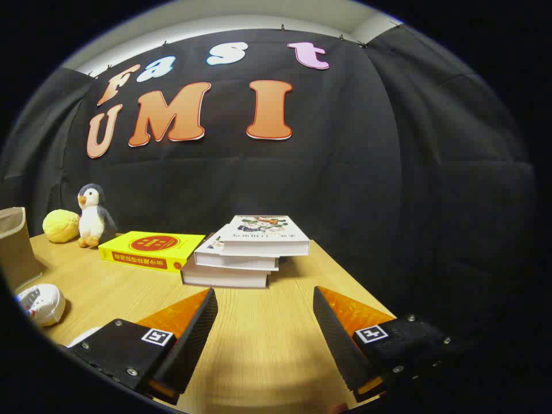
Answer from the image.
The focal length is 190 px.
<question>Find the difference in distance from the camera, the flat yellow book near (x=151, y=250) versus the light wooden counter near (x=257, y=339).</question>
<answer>0.190 m</answer>
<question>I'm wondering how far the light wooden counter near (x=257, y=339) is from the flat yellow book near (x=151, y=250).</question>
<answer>0.321 m</answer>
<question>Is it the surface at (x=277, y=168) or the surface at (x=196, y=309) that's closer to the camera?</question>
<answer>the surface at (x=196, y=309)</answer>
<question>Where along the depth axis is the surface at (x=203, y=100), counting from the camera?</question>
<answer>0.594 m</answer>
